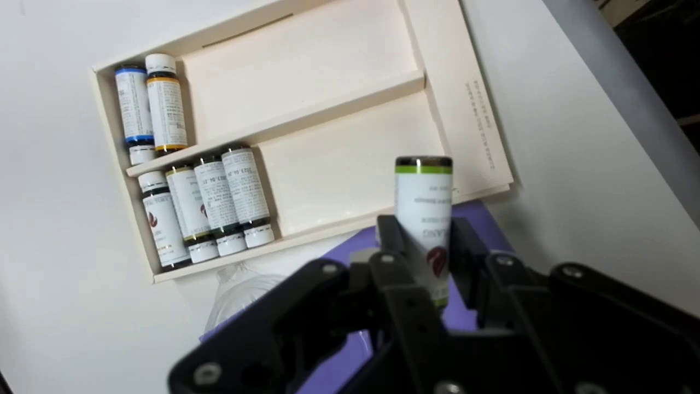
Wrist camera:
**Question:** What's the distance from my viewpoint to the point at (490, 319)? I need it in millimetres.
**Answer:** Somewhere near 122 millimetres.

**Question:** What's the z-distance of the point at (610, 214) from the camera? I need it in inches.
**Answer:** The point at (610, 214) sits about 11.6 inches away.

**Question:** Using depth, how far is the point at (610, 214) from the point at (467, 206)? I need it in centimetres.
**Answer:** Approximately 10.2 centimetres.

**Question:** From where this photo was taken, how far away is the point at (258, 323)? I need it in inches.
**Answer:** Roughly 3.8 inches.

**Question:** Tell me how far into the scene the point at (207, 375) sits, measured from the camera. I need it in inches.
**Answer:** The depth is 3.2 inches.

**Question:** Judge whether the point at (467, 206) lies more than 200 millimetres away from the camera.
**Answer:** yes

